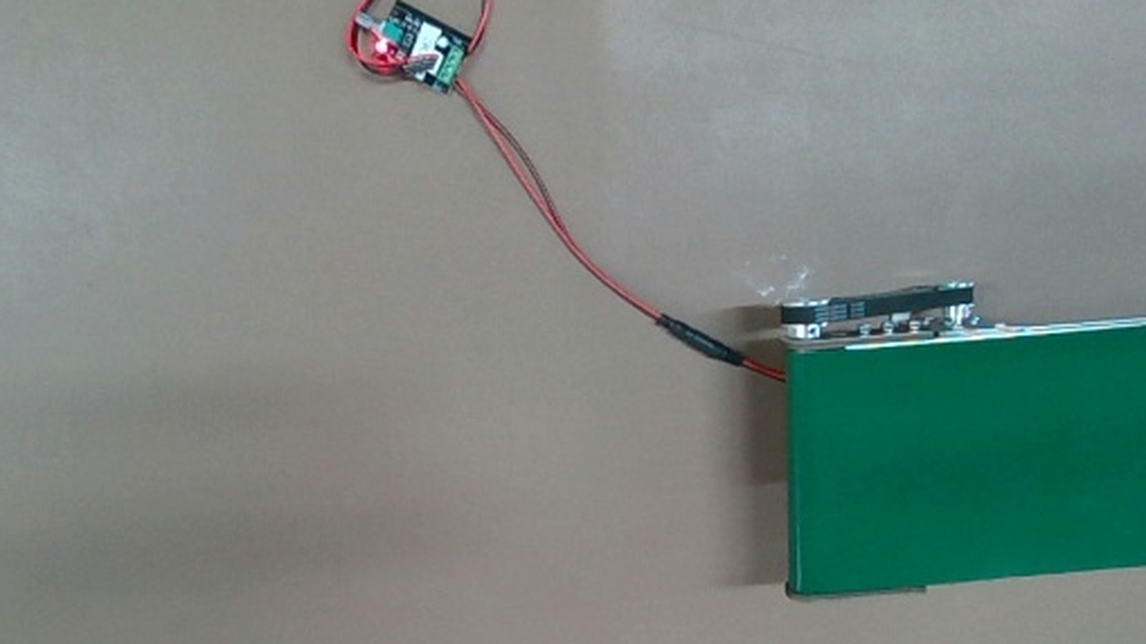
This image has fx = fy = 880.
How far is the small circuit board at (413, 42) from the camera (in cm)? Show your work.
Actual size: about 5.1 cm
Edges: (381, 25), (461, 68)
Size in pixels = sqrt((461 - 381)^2 + (68 - 25)^2) = 91 px
Distance from the camera = focal length * actual size / size in pixels = 880 * 5.1 / 91 = 49.3 cm
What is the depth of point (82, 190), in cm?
53.0
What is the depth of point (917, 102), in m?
0.53
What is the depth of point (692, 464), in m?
0.57
